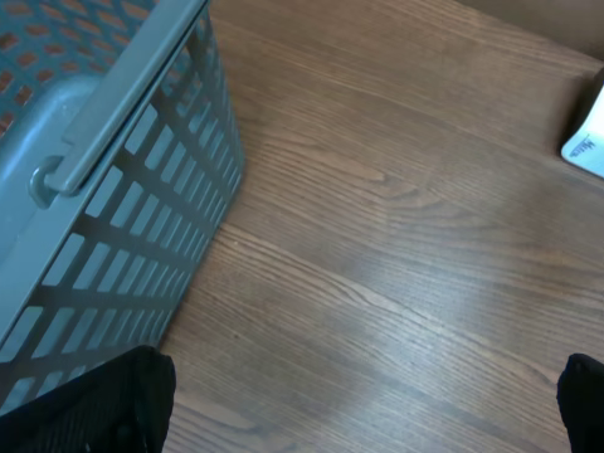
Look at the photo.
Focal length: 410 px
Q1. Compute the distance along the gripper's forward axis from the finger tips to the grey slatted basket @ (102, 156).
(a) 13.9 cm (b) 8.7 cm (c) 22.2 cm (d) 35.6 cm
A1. (b)

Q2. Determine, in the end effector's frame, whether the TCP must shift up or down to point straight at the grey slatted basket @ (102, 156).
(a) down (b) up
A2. (b)

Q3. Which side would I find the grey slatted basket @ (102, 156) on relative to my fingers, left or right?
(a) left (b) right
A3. (a)

